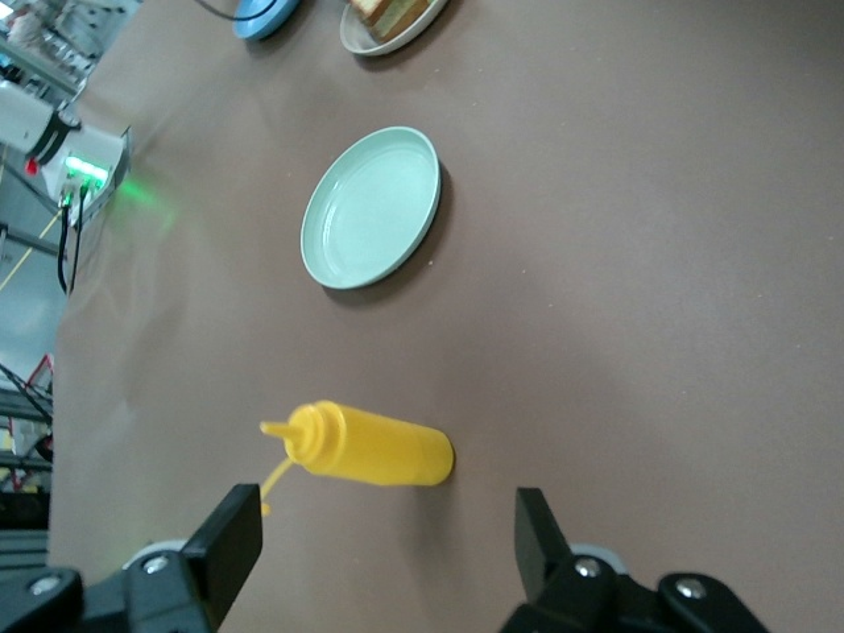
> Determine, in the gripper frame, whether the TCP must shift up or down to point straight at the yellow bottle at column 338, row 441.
Down.
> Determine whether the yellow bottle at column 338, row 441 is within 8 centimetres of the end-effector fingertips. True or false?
False.
